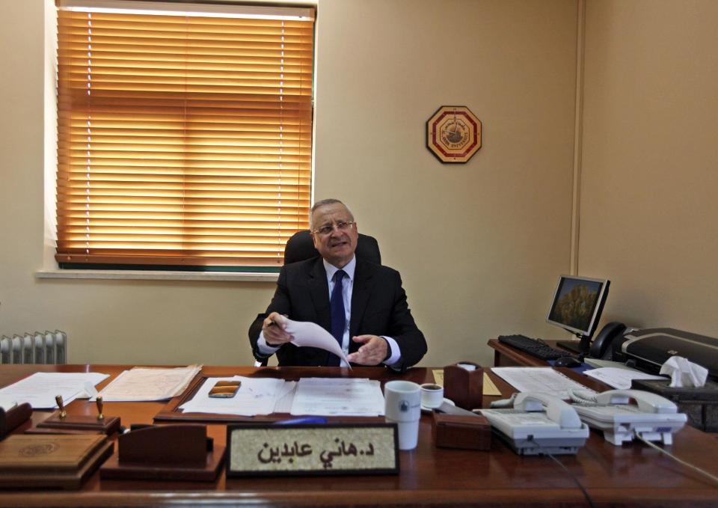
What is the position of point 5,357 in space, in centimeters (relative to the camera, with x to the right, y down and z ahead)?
(-191, 56, 245)

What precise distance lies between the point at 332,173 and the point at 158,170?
1.09 m

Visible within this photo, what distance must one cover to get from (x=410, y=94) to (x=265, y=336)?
1.92m

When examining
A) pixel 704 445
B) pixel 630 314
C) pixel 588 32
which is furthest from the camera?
pixel 588 32

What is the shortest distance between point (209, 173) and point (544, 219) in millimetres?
2117

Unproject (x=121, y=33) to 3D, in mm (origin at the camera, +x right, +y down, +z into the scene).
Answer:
(-1459, -1356, 2777)

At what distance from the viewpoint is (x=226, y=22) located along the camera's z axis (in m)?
2.79

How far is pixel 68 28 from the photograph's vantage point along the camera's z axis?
275cm

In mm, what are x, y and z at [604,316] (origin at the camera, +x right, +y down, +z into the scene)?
(1353, 346, 2490)

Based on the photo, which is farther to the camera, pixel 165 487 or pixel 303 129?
pixel 303 129

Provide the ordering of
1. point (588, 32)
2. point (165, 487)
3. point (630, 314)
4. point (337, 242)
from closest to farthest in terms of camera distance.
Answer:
point (165, 487) → point (337, 242) → point (630, 314) → point (588, 32)

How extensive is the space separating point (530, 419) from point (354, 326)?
0.96m

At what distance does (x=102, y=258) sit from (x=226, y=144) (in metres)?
1.03

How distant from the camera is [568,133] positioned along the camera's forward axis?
9.21ft

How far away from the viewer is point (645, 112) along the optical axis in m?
2.20

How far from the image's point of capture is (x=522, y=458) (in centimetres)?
85

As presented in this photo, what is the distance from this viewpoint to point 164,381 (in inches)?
50.6

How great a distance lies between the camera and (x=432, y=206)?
277 centimetres

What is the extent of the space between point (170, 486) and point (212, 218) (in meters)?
2.27

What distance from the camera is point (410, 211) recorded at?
2.77 m

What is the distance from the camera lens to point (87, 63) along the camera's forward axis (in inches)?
109

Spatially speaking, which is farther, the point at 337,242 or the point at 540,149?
the point at 540,149

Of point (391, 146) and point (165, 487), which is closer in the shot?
point (165, 487)
